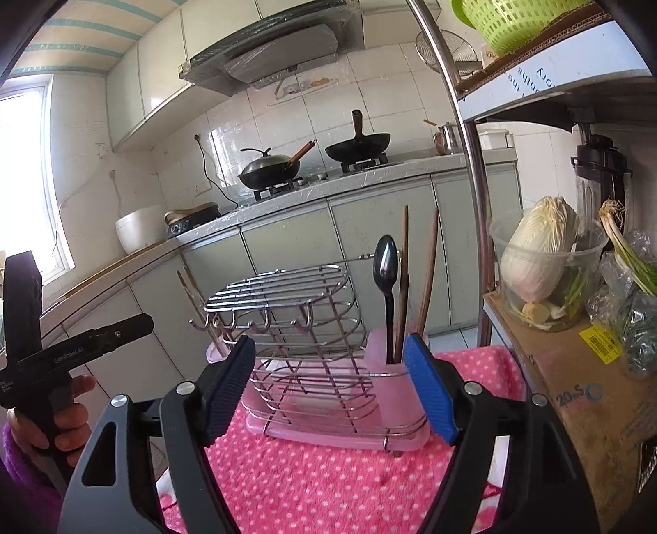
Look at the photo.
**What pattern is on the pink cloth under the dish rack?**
It has small white polka dots.

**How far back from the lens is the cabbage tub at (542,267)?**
roughly 0.280 meters

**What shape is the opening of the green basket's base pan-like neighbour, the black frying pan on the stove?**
Round

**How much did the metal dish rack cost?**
I can't tell what the dish rack cost from a photo.

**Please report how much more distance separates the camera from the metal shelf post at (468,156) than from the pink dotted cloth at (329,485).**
roughly 0.154 meters

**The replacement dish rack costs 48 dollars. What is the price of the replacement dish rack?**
The replacement dish rack costs 48 dollars.

